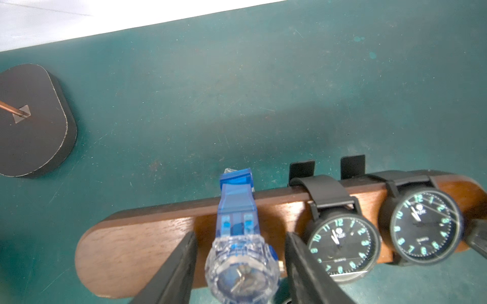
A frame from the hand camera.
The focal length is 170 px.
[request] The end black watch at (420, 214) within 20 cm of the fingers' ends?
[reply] Yes.
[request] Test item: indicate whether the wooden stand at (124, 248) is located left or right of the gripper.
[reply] Left.
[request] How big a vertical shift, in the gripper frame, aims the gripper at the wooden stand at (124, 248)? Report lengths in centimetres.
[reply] 0.6 cm down.
